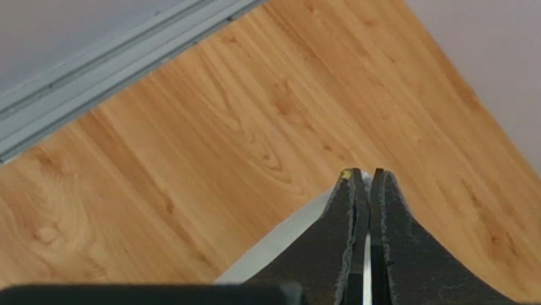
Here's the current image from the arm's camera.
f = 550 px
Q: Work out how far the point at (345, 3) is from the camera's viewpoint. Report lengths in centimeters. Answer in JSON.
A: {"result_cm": 71.6}
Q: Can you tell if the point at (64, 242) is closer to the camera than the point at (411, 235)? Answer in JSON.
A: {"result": false}
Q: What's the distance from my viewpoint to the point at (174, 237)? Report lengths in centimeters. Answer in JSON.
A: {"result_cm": 53.6}
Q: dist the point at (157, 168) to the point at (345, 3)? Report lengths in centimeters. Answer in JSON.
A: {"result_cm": 33.7}
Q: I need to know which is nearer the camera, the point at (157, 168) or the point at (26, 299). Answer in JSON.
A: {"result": "point at (26, 299)"}
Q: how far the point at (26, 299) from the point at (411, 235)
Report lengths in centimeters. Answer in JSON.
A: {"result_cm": 7.2}
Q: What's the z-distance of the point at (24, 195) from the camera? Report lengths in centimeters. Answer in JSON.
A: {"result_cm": 49.7}
